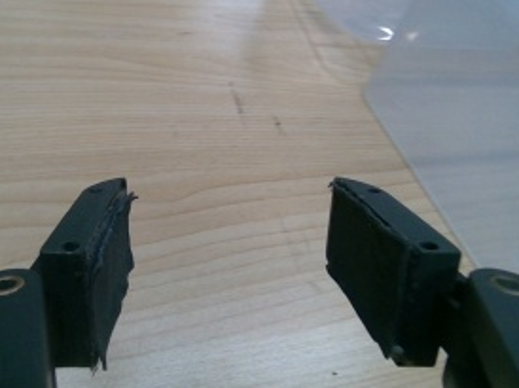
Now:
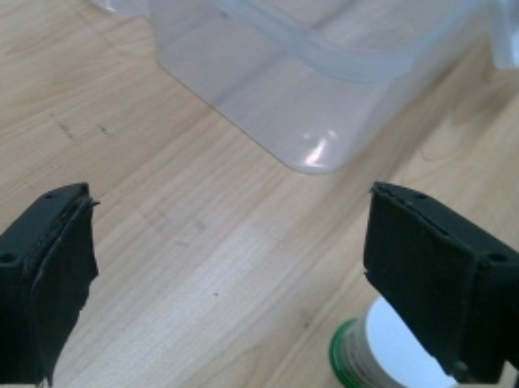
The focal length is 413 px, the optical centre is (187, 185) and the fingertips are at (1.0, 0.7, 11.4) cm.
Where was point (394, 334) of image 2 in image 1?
out of view
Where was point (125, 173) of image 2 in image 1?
[282, 176]
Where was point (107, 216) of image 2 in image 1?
[241, 206]
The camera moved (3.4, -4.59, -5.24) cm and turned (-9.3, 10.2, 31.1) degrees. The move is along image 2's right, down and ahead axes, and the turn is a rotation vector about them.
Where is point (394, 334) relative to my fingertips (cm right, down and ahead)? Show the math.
In image 1: out of view, so can't triangulate
Estimated depth ≈ 16.5 cm
Right of the camera = (x - centre x) · depth / focal length = (394 - 187) · 16.5 / 413 = 8.3 cm
Down from the camera = (y - centre y) · depth / focal length = (334 - 185) · 16.5 / 413 = 6.0 cm
From the fingertips = (right, down, depth) - fingertips = (8.3, 6.0, 16.5) - (1.0, 0.7, 11.4) = (7.3, 5.3, 5.1) cm
Is that point where the fingertips would close? no
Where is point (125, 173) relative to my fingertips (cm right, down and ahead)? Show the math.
In image 1: (282, 176)
Lens distortion: small
With the camera's turn undone = (282, 176) rotated by (9.3, -10.2, -31.1) degrees = (175, 83)
Parallax in y = 83 - 173 = -90 px
Pixels from centre = 83 - 185 = -102 px
Depth = (focal length · move down - pixels from centre · move ahead) / parallax = (413 · (-4.59) - (-102) · (-5.24)) / (-90) = (-1895.67 - 534.48) / (-90) = -2430.15 / (-90) = 27.0 cm
Right of the camera = (x - centre x) · depth / focal length = (125 - 187) · 27.0 / 413 = -4.1 cm
Down from the camera = (y - centre y) · depth / focal length = (173 - 185) · 27.0 / 413 = -0.8 cm
From the fingertips = (right, down, depth) - fingertips = (-4.1, -0.8, 27.0) - (1.0, 0.7, 11.4) = (-5.1, -1.5, 15.6) cm
Is that point where the fingertips would close? no
